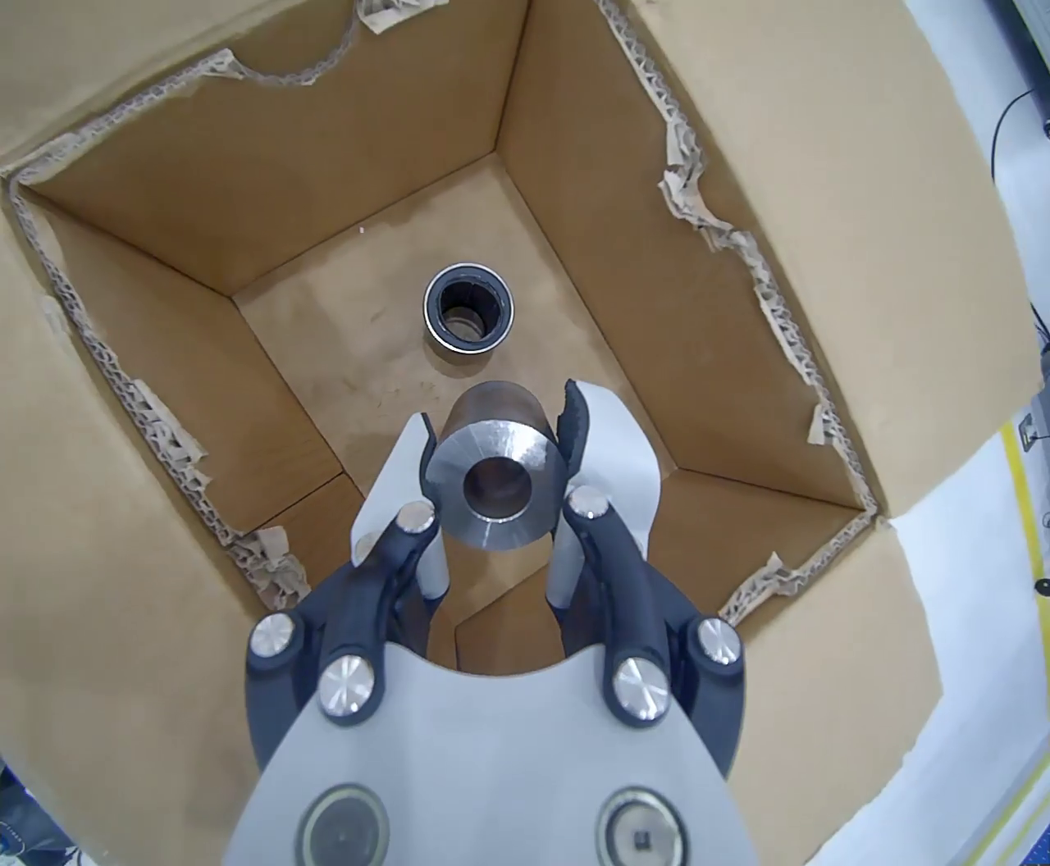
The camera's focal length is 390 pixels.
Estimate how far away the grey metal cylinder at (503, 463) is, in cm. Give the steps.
Real span ≈ 3.2 cm
Edge pixels: (434, 486), (556, 447)
Apparent span = √((556 − 434)² + (486 − 447)²) = 128 px
Distance = focal length × real span ÷ apparent span = 390 × 3.2 ÷ 128 = 9.8 cm
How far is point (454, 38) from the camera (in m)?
0.17
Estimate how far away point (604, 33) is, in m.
0.15
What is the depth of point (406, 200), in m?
0.28
